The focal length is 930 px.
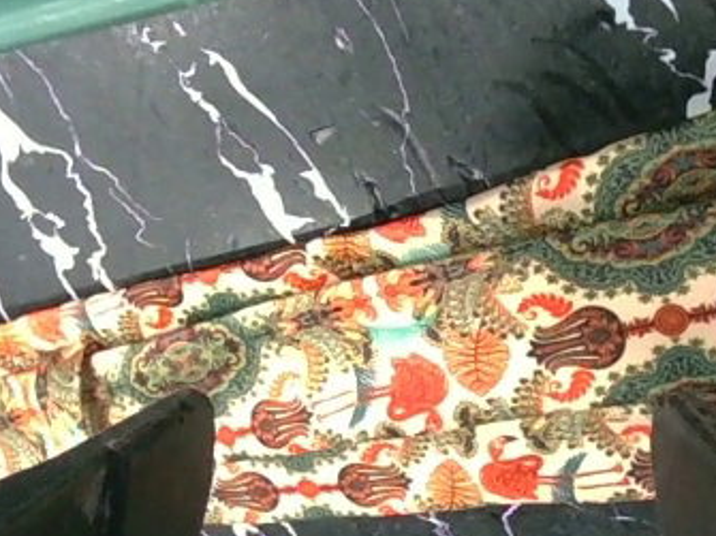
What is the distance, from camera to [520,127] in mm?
167

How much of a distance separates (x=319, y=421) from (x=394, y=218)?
0.164 ft

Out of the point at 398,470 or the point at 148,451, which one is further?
the point at 398,470

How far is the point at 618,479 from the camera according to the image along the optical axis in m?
0.18

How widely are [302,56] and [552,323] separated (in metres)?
0.07

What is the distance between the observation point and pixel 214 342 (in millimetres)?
213

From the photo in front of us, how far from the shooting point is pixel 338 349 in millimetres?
196

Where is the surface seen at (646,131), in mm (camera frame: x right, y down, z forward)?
(50, -24, 157)

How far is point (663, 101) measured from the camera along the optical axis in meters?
0.15

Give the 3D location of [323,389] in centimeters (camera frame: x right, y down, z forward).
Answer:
(-0.7, 2.6, 20.2)

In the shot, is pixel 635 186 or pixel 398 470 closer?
pixel 635 186

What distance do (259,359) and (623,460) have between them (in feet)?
0.27

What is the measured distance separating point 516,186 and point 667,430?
0.191 ft

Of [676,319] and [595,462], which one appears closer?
[676,319]

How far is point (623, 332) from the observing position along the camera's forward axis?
164 mm

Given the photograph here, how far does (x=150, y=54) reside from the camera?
19.6 centimetres

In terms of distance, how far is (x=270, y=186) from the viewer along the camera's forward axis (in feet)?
0.65
